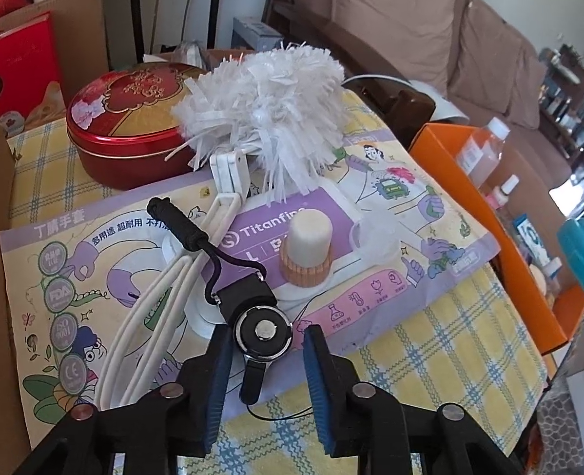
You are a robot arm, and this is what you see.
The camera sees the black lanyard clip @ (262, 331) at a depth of 114 mm.
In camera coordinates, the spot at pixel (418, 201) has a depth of 202 mm.
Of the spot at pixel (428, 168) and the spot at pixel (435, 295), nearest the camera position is the spot at pixel (435, 295).
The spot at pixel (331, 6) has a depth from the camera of 658 mm.
